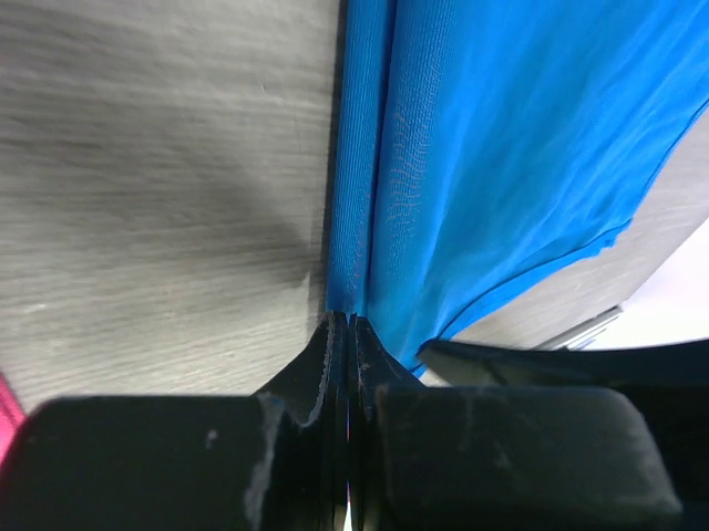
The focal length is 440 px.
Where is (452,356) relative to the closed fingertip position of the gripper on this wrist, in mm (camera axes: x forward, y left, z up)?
(28, -43, -18)

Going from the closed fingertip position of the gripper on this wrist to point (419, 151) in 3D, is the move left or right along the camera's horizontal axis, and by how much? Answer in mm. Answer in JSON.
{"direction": "right", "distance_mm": 22}

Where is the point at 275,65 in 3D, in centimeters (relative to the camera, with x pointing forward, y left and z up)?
(8.9, 1.6, 4.1)

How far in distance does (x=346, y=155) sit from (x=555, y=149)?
11.4cm

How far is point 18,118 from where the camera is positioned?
69 millimetres

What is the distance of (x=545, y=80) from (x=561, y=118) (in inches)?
1.11

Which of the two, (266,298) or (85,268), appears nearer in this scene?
(85,268)

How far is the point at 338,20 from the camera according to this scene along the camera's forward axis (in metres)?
0.09

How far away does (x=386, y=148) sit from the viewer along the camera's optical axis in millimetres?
122

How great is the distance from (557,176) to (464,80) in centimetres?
10.0

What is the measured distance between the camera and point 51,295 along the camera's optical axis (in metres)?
0.09

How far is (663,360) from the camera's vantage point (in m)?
0.15

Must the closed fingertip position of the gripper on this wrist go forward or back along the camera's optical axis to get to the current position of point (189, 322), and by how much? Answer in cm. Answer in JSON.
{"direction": "back", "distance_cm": 2.4}

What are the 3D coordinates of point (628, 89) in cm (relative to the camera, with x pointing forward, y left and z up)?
(18.8, -11.9, 7.8)

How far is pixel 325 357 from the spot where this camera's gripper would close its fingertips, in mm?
50

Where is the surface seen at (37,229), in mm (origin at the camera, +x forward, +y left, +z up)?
(82, 61, 7)

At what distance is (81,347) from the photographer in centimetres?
10.9

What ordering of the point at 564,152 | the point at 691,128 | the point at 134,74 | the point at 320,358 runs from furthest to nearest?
1. the point at 691,128
2. the point at 564,152
3. the point at 320,358
4. the point at 134,74

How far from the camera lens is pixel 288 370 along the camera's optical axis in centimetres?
9.3

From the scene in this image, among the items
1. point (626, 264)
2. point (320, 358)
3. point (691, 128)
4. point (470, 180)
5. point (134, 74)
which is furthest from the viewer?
point (626, 264)

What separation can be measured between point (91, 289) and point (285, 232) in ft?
0.16

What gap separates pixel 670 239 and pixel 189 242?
617 mm

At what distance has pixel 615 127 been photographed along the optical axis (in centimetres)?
20.4

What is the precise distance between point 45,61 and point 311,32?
48mm

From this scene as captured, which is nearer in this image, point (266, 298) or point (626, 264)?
point (266, 298)

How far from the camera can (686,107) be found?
237 mm
